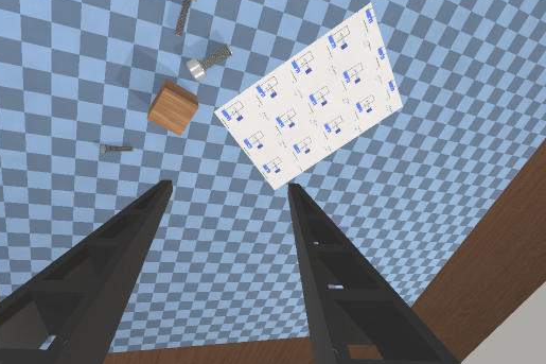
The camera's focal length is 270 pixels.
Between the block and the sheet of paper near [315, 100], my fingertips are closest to the block.
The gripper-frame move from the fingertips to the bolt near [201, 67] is 62 mm to the left, 16 mm up and 282 mm forward.
